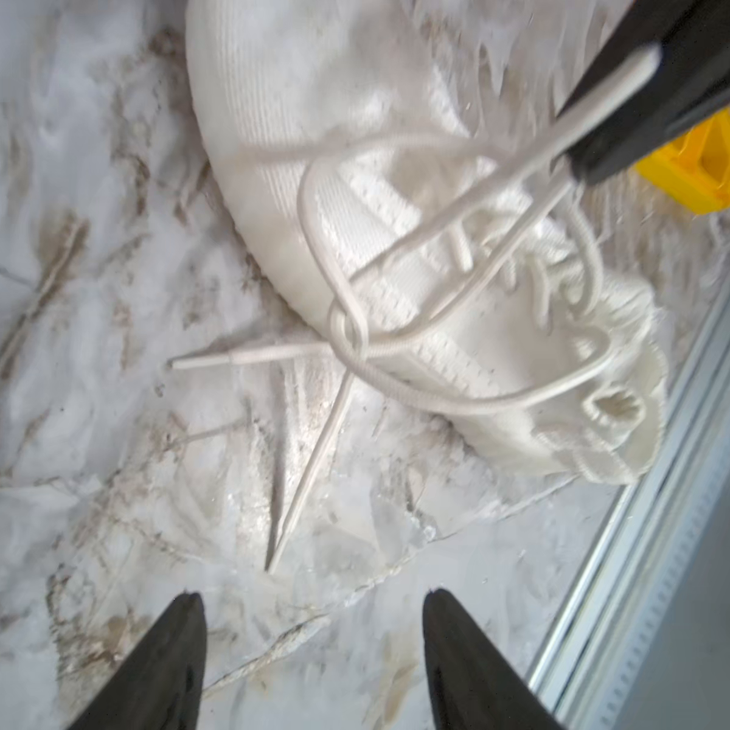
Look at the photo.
How far does the shoe lie from the point of view of this shot (cm)? Digits only.
14.2
How far apart sideways are the gripper tips and the shoe, and in what direction (cm)? Digits only. Count right as positive.
5.3
up or down, end-effector frame, gripper line to the shoe, how far
Use cm. Digits only. Positive means up.
4.4
